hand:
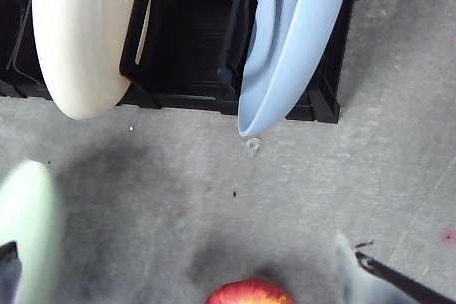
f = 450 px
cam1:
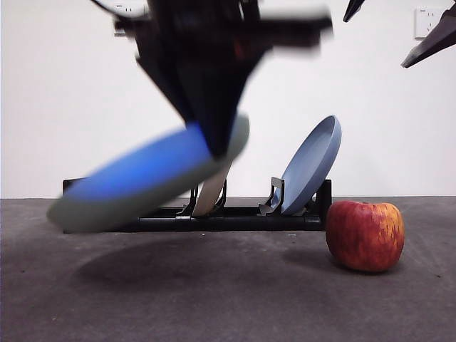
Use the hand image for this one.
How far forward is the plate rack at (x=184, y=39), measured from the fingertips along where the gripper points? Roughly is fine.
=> about 33 centimeters
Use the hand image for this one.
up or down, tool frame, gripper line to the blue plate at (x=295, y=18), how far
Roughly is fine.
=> 6 centimeters up
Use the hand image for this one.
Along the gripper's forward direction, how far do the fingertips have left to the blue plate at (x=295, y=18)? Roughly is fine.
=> about 11 centimeters
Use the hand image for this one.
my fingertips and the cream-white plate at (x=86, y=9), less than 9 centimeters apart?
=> no
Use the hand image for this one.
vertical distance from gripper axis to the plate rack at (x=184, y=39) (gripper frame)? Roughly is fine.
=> 3 centimeters up
